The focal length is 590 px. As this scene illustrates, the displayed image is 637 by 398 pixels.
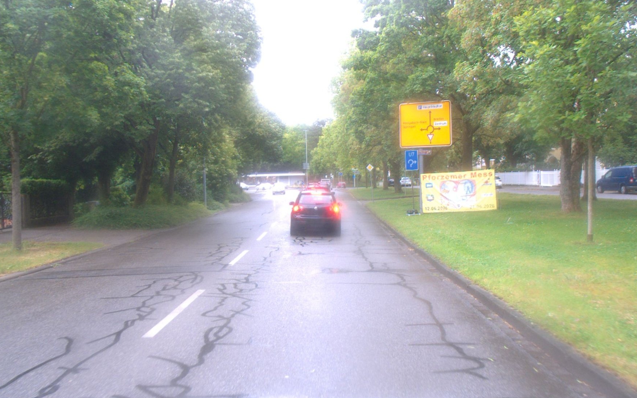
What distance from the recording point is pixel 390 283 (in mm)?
10006

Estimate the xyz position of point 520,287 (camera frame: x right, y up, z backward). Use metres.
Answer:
(2.85, -1.20, -8.23)

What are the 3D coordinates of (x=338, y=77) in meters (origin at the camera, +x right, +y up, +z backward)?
(2.29, 13.43, -67.59)

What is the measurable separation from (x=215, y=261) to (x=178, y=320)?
242 inches

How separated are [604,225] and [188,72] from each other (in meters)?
14.5

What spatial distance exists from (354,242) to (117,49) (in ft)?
28.1

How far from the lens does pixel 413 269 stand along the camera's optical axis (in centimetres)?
1194

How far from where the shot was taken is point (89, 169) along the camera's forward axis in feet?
96.0

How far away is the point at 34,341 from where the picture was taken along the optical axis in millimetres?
6359

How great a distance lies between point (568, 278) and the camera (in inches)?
341

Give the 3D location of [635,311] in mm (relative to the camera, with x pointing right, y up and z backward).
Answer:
(3506, -1185, -6417)

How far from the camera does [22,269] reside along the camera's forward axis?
40.5ft

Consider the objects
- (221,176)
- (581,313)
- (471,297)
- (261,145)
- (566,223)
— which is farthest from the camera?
(261,145)

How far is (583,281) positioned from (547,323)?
251 cm

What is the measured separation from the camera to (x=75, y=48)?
14.6 meters

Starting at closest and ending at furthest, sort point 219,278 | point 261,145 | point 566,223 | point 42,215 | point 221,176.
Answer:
1. point 219,278
2. point 566,223
3. point 42,215
4. point 221,176
5. point 261,145

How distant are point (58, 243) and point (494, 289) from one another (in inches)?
582

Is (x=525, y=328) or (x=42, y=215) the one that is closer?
(x=525, y=328)

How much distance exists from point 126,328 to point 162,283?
3492 millimetres

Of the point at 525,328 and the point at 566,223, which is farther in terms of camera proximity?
the point at 566,223

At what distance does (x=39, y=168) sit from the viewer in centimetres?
2727

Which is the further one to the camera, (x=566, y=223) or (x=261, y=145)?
(x=261, y=145)

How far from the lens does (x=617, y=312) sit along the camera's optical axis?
6321mm
